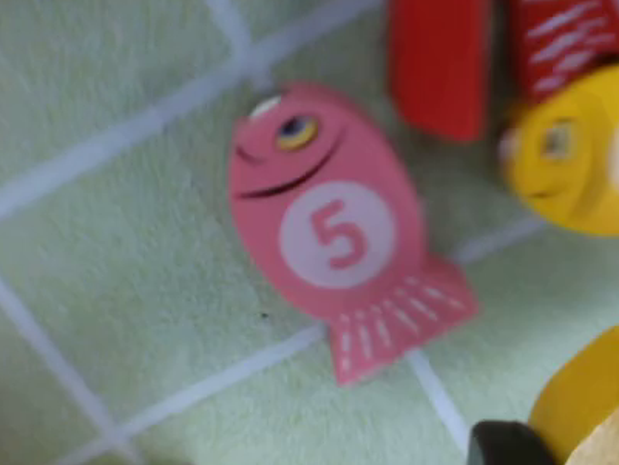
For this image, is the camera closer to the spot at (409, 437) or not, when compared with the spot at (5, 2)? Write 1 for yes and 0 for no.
0
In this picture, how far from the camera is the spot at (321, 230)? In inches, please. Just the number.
4.7
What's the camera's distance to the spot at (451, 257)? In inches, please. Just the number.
5.4
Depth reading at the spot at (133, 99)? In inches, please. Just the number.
4.9
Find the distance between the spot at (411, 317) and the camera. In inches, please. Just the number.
5.0
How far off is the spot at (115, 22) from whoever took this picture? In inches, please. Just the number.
4.7
